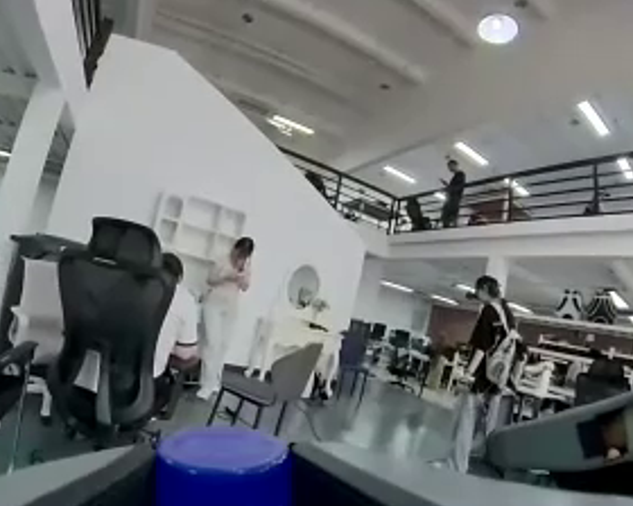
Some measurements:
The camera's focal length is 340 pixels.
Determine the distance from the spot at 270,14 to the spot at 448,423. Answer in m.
~7.17 m
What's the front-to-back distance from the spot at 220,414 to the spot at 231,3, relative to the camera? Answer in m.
~3.04 m
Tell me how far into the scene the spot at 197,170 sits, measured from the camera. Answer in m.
~3.65 m
